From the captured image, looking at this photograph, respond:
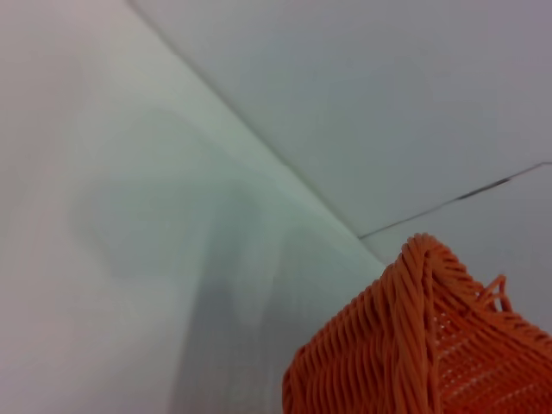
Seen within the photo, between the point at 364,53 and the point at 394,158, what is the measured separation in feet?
0.302

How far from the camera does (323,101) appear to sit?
38.9 cm

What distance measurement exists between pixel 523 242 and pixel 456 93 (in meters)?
0.166

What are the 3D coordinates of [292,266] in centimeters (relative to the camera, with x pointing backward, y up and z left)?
(-38.2, -4.1, -1.7)

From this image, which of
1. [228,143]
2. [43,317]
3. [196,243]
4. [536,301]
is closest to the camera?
[43,317]

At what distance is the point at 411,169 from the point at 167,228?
21.5 centimetres

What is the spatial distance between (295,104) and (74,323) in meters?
0.235

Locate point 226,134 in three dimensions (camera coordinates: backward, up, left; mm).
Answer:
(-386, 55, 32)

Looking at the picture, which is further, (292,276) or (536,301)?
(536,301)

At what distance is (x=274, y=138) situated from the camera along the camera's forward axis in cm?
42.1

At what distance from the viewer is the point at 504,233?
45.1 cm

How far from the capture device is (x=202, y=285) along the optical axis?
297 millimetres

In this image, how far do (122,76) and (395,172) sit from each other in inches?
8.75

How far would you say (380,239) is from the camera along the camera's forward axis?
0.483m

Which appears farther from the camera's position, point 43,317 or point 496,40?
point 496,40

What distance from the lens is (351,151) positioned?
41.6cm

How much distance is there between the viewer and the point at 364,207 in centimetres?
45.6

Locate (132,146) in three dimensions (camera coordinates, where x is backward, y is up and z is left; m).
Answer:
(-0.299, 0.036, 0.078)

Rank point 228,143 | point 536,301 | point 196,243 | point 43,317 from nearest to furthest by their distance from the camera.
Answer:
point 43,317
point 196,243
point 228,143
point 536,301

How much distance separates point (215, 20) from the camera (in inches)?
14.11

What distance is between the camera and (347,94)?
0.382 m

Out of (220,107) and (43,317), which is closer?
(43,317)

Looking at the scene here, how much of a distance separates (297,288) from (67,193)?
0.183 metres
